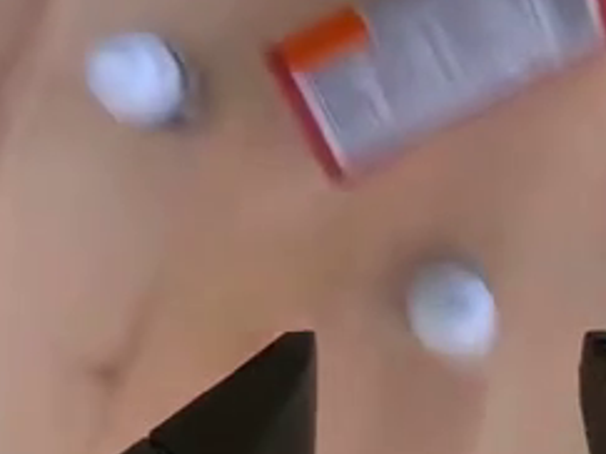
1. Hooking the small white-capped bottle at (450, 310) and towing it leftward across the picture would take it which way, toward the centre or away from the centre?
toward the centre
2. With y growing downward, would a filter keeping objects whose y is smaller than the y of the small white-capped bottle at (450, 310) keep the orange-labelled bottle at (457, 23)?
yes
